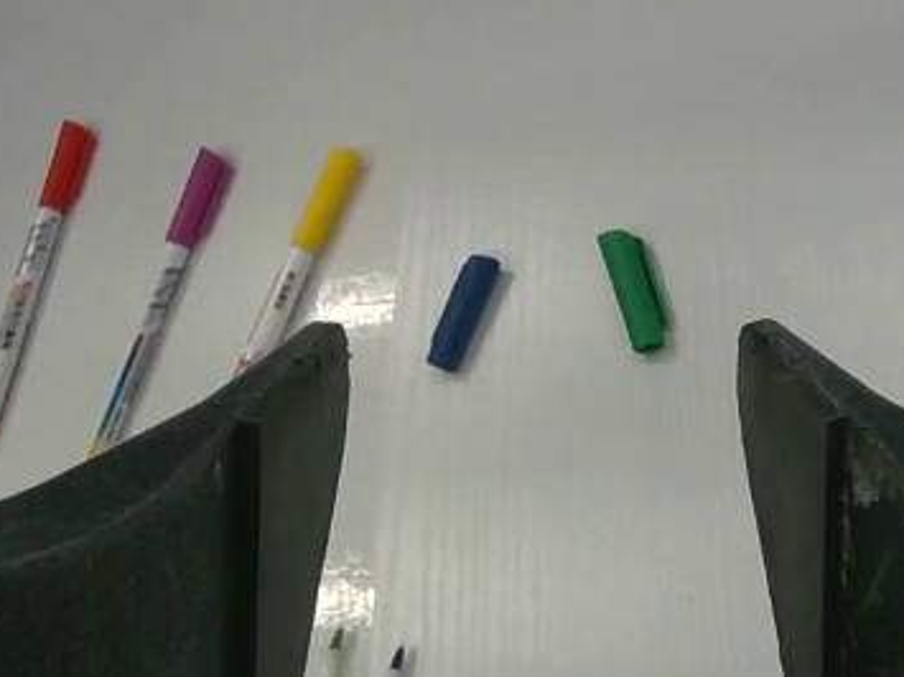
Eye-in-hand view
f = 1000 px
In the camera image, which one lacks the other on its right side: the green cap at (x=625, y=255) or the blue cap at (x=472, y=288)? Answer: the green cap
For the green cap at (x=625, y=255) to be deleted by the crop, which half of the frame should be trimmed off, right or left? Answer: right
